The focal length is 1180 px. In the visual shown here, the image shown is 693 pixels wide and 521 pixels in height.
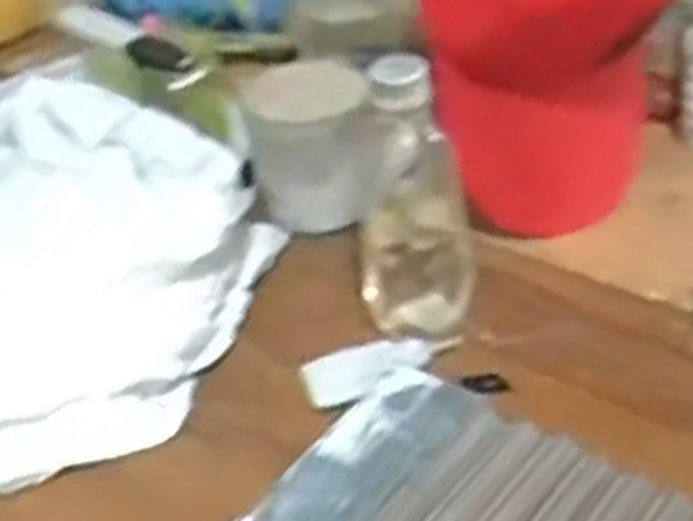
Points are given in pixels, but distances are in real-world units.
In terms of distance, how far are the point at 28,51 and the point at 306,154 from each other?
0.38 meters

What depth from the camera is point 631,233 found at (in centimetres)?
78.4

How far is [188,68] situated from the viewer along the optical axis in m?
0.82

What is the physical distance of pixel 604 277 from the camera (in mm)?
758

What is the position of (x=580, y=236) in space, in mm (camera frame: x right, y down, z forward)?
(153, -15, 776)

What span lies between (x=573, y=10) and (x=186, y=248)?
0.28 meters

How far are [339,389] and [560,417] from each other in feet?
0.40

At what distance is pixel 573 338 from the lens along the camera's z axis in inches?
26.55

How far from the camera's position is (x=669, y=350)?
2.153ft

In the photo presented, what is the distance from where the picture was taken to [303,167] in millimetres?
784

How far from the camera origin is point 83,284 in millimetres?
711

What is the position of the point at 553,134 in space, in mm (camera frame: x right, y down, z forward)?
(130, -79, 746)

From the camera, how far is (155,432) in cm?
64.3

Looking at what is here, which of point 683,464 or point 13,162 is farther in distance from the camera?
point 13,162

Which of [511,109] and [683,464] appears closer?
[683,464]

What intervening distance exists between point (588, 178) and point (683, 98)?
141 mm

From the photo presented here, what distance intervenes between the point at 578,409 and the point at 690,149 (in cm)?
29.2

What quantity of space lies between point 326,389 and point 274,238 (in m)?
0.15

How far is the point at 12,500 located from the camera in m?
0.62

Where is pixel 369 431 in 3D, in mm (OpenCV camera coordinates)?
(11, 85, 585)
